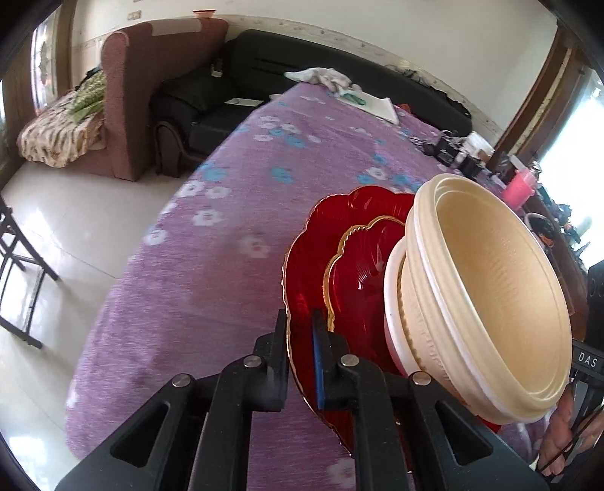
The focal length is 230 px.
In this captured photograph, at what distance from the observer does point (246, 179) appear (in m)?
0.206

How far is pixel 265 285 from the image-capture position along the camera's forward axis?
0.502 feet

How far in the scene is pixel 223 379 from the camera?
0.210ft

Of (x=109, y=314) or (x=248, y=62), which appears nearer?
(x=109, y=314)

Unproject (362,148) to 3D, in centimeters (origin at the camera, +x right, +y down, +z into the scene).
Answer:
(9.6, -16.7, 33.0)

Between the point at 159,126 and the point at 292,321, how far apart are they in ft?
4.478

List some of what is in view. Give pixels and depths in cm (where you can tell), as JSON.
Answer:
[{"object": "pink box", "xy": [523, 187]}, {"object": "brown armchair", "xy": [125, 98]}, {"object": "purple flowered tablecloth", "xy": [227, 234], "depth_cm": 16.6}, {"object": "black sofa", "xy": [264, 64], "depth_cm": 110.7}]

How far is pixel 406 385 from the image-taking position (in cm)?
6.5

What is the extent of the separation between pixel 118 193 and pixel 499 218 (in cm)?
155.7

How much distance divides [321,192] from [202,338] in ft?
0.580

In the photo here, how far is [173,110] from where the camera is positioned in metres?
0.885

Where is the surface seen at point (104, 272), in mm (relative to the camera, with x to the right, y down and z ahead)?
(-911, 84, 787)

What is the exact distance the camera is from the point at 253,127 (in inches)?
10.63

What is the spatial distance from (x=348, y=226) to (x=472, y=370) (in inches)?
4.21

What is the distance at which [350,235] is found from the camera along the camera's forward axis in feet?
0.447

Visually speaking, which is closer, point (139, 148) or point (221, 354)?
point (221, 354)

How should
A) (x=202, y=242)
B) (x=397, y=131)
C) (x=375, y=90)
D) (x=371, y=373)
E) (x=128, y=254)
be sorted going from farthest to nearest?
(x=375, y=90), (x=128, y=254), (x=397, y=131), (x=202, y=242), (x=371, y=373)

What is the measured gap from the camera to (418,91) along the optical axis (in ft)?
3.705
